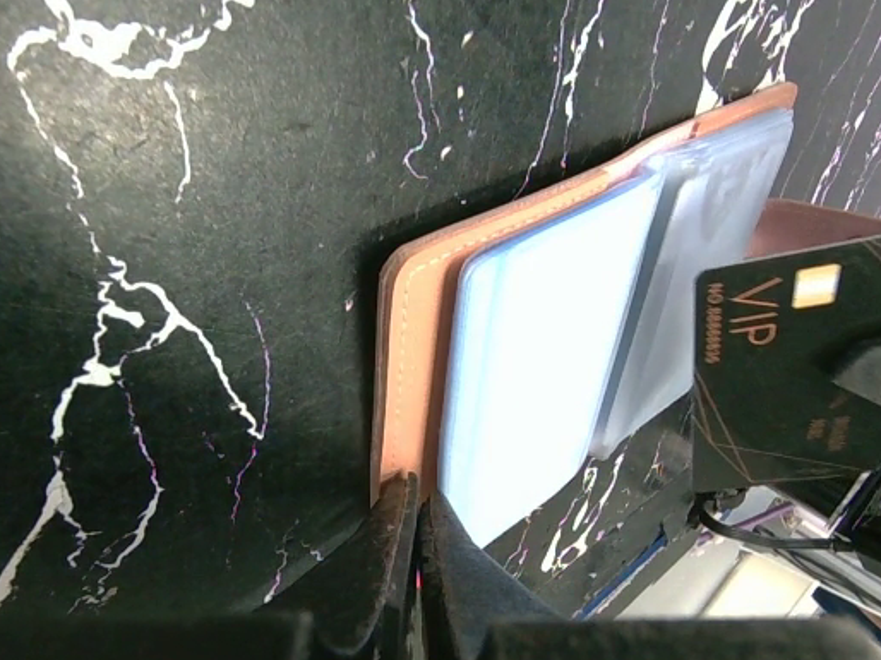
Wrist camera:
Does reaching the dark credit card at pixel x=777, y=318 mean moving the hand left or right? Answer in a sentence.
In this image, the dark credit card sits on the gripper's right.
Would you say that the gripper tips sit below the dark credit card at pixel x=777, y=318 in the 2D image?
Yes.
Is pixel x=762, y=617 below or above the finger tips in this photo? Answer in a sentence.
In the photo, pixel x=762, y=617 is below the finger tips.
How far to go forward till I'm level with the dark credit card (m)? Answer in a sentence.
Measured along the approach axis, the fingertips are short of the dark credit card by 0.04 m.
